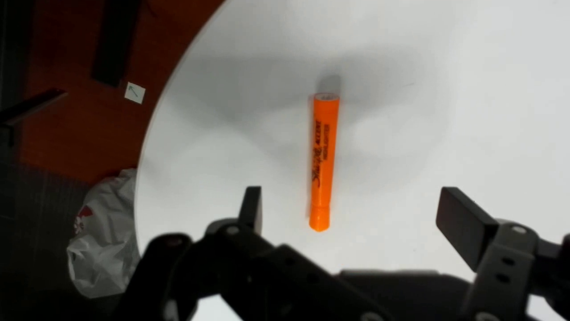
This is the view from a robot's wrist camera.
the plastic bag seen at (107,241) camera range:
86 cm.
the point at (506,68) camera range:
23 cm.
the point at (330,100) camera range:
23 cm.
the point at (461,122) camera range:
25 cm.
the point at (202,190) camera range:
27 cm.
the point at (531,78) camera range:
24 cm.
